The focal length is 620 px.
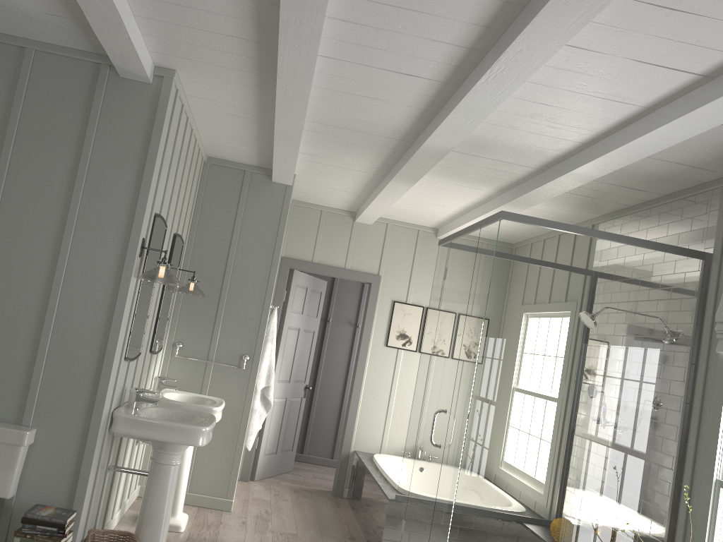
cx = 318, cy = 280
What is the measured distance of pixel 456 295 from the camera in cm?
393

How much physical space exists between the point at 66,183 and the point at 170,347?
2006 millimetres

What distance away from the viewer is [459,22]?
7.79ft

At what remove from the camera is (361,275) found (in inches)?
244

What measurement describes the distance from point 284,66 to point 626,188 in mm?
2410

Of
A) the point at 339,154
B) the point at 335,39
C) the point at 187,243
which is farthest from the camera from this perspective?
the point at 187,243

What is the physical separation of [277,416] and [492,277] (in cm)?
351

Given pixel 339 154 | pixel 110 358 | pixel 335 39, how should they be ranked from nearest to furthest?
pixel 335 39 < pixel 110 358 < pixel 339 154

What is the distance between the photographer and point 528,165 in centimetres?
387

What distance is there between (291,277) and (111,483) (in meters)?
2.88

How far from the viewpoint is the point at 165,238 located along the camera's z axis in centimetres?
408

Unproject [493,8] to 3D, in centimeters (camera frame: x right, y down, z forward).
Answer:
(63, -98, 224)

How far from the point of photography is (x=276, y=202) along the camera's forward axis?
5176 millimetres

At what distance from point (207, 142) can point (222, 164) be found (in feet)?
1.49

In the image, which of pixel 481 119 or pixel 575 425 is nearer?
pixel 481 119

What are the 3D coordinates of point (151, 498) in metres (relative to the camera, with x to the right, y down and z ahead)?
(-0.95, 1.25, 3.57)

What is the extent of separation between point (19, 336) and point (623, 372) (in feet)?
10.6

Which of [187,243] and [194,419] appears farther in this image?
[187,243]

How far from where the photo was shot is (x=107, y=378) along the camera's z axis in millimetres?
3246

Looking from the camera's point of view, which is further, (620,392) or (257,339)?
(257,339)

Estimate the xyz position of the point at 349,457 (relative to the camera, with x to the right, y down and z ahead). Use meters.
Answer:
(0.30, 1.72, 6.07)

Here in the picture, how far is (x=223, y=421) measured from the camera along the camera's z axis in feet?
16.5

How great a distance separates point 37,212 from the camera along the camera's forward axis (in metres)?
3.28
